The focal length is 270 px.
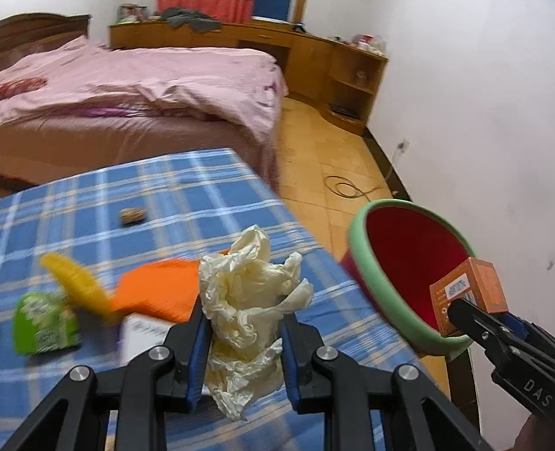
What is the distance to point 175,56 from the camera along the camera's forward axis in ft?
4.971

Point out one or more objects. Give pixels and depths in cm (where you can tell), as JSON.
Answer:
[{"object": "tabletop", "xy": [9, 382]}, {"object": "crumpled cream bag", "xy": [250, 294], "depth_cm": 10.5}]

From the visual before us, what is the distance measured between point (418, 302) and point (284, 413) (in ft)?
1.275

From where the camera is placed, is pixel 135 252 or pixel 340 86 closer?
pixel 135 252

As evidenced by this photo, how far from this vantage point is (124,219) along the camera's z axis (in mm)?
278

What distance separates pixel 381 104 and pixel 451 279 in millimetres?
2257

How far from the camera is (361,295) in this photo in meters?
0.276

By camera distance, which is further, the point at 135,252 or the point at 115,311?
the point at 135,252

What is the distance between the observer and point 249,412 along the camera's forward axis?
169 millimetres

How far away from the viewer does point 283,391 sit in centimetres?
18.7

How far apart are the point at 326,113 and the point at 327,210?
154.9cm

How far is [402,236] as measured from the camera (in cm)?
43.1

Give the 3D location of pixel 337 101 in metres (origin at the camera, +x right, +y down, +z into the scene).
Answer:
(0.637, -1.267, 2.536)

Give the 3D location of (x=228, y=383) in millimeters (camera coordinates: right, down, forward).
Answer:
(-17, 59, 88)

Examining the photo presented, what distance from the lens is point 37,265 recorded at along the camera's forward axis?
0.207 meters

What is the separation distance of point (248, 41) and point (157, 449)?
323.2 centimetres

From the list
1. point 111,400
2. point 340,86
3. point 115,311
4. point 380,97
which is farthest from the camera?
point 340,86

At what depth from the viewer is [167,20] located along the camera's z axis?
2.269 m
